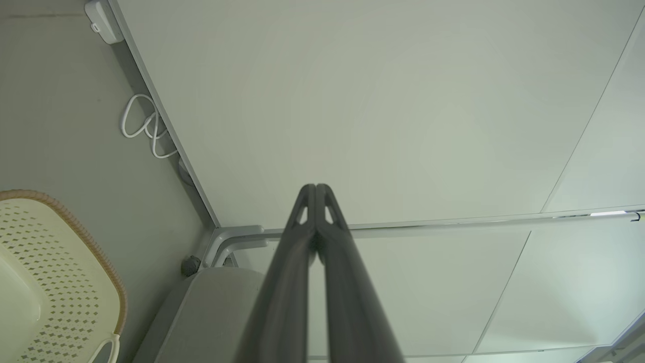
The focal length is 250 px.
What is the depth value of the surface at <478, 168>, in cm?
Estimated at 75.7 cm.
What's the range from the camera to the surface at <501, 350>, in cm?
The camera is 143.7 cm from the surface at <501, 350>.
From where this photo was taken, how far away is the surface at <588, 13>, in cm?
The surface at <588, 13> sits about 50.9 cm away.
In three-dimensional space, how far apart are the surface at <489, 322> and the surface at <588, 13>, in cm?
Around 138.5 cm.
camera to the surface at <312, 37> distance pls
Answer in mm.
Close to 562 mm.
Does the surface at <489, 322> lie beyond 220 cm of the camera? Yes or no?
no
